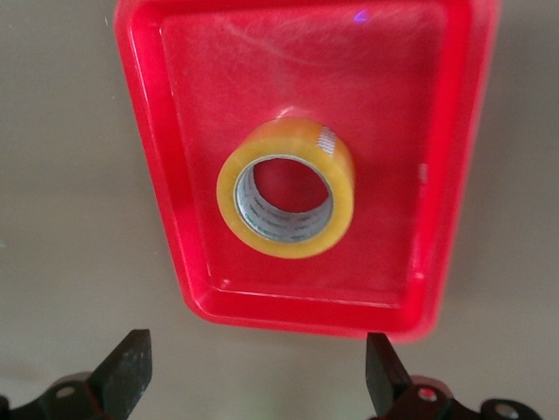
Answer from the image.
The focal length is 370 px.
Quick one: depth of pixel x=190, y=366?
52.2 centimeters
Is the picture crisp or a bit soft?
The picture is a bit soft and slightly grainy.
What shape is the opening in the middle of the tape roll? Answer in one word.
Round
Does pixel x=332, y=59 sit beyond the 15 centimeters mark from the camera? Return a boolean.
true
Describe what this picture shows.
A roll of yellowish tape sits in a red plastic tray on a grayish surface, with two dark gripper fingers at the bottom of the view.
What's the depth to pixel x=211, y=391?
54.3 centimeters
